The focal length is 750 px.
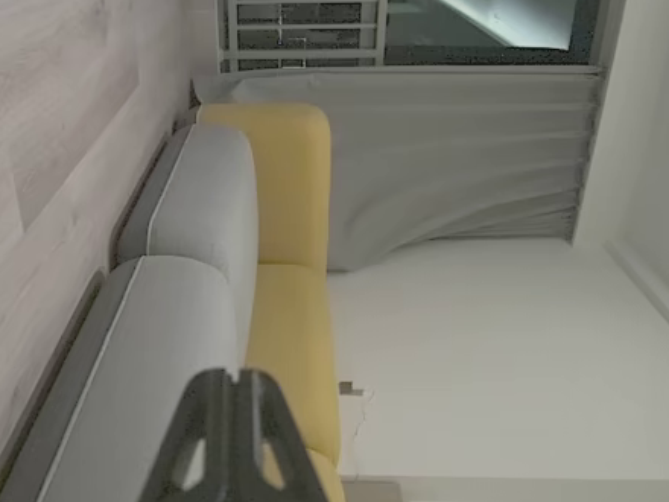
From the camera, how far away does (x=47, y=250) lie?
60.38 inches

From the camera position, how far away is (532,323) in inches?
150.39

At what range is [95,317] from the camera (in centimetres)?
164.2

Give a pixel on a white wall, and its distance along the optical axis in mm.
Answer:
[499, 370], 3393 mm

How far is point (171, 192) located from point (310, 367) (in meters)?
0.795

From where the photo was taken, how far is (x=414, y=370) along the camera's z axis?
332.4 cm

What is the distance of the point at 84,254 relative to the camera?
1802 mm

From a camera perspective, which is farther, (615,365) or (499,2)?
(499,2)

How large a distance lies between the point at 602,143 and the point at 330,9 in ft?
5.679

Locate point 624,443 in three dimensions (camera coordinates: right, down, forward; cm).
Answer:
(112.3, 75.6, 299.5)

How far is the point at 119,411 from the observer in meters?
1.317

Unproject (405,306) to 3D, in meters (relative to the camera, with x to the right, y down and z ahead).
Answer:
(0.345, 0.284, 3.848)

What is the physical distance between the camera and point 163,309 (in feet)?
5.549

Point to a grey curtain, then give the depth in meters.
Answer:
[453, 158], 4.276 meters

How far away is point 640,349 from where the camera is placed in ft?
12.050

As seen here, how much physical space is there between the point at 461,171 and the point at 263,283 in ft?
5.346

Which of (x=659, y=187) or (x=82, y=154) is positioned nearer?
(x=82, y=154)

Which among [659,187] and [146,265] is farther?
[659,187]

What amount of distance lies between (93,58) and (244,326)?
906mm
